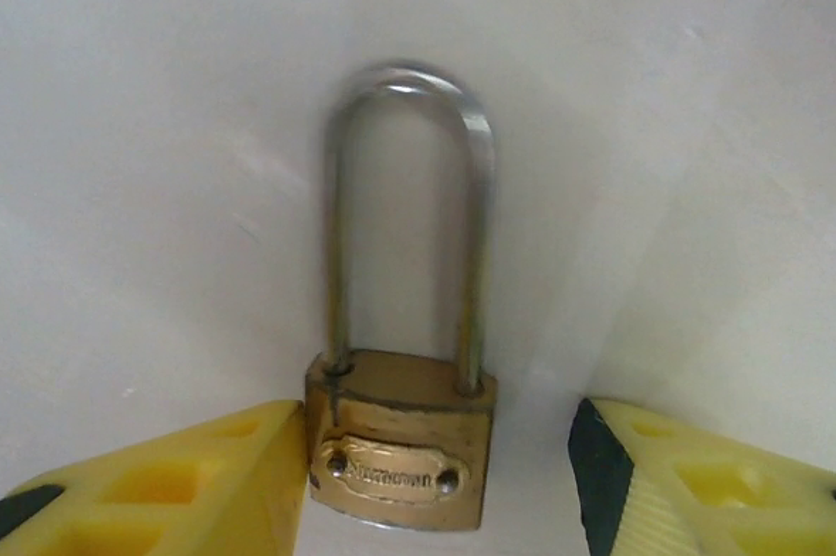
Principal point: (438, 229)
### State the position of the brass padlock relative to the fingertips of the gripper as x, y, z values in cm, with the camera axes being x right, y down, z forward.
[-0.7, -0.4, -1.0]

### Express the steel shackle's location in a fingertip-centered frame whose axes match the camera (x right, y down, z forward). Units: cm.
[-0.6, -5.4, -1.9]

